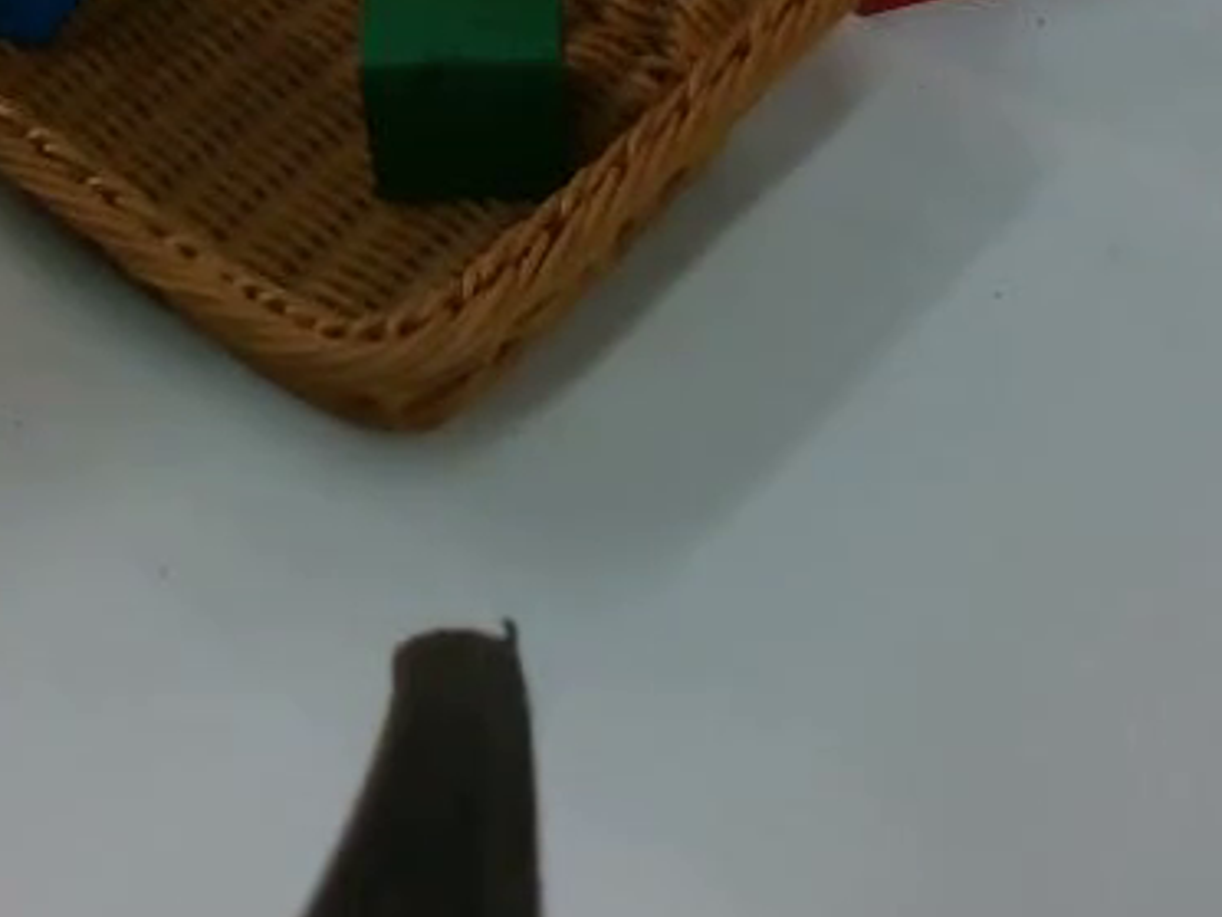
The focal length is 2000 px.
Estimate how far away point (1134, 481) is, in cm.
45.2
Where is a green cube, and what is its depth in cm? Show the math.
Position in the image: (464, 57)
Endpoints: (359, 75), (558, 57)
Span in pixels = √((558 − 359)² + (75 − 57)²) = 200 px
Real span ≈ 4.7 cm
Distance = focal length × real span ÷ span in pixels = 2000 × 4.7 ÷ 200 = 47.0 cm
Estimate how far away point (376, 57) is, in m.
0.471
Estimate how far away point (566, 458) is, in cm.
46.8
